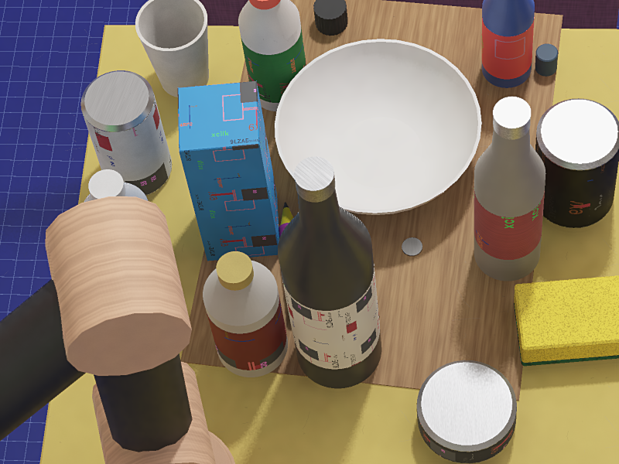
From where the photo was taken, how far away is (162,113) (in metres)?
1.77

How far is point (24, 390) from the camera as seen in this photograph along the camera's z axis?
4.073ft

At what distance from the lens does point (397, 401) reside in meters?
1.60

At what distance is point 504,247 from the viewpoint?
5.219 ft

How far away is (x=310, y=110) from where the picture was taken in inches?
67.89

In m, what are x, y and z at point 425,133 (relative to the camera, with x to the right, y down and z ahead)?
(0.110, -0.093, 1.723)

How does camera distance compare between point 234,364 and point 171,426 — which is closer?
point 171,426

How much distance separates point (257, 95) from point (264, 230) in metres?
0.15

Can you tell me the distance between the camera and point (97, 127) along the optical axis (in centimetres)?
162.0

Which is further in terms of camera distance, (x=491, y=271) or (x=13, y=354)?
(x=491, y=271)

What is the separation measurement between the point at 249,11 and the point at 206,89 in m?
0.14

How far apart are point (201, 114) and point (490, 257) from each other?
0.29m

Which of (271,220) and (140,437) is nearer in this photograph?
(140,437)

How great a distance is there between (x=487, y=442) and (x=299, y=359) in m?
0.18

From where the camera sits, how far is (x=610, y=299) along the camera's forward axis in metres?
1.59

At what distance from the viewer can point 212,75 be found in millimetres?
1783

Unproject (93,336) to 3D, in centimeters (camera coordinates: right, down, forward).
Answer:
(-14.1, 6.8, 119.4)
